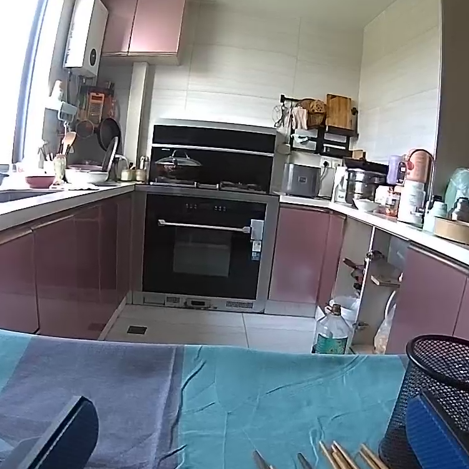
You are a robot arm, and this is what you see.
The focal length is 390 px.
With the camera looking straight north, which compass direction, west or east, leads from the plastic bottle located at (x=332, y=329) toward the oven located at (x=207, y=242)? west
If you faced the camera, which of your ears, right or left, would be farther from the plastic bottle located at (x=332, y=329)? right
